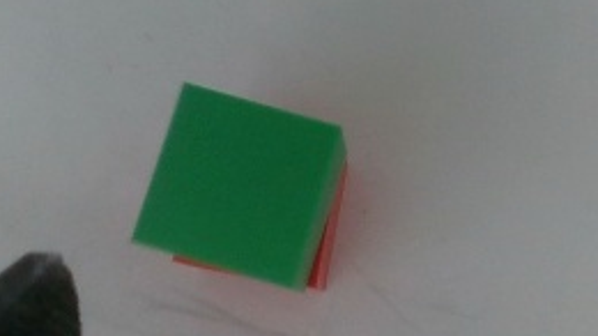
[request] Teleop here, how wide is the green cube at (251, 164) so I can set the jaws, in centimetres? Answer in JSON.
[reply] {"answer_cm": 5}
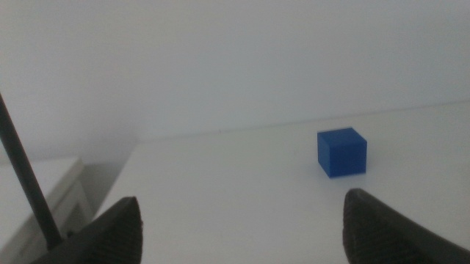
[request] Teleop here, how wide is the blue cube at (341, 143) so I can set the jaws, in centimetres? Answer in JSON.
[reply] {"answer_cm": 6}
